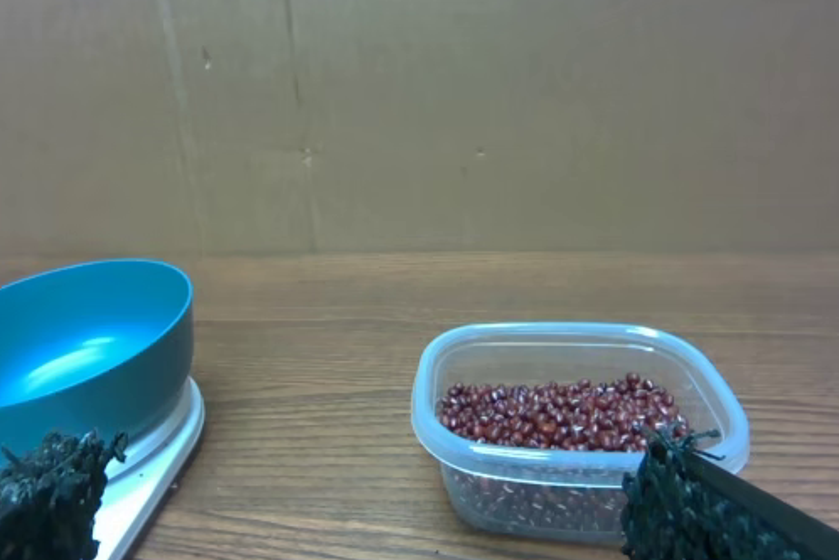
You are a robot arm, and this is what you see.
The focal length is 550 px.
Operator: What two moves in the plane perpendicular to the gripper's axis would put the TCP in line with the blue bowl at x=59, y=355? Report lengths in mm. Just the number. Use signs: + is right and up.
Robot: [-232, -154]
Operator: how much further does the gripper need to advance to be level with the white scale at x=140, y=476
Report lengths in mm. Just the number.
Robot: 167
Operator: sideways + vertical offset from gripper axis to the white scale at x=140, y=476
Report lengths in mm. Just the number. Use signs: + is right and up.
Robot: [-139, -175]
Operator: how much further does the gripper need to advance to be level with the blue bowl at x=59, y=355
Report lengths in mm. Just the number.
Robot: 261
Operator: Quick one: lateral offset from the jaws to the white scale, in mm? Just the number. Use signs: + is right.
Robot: -139
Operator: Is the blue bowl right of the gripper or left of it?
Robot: left
